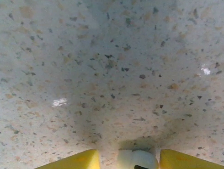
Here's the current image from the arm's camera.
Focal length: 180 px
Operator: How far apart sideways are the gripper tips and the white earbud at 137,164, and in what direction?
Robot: right 4mm
